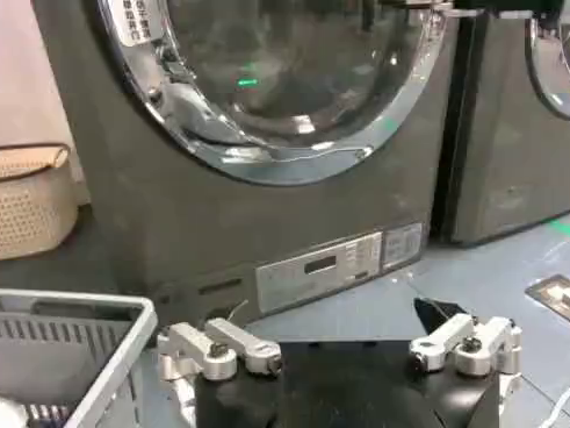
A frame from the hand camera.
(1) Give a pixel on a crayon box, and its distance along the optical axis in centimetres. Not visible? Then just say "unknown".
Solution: unknown
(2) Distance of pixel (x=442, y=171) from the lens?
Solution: 91.1 cm.
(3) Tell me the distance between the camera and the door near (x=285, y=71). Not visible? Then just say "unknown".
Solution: 64.2 cm.
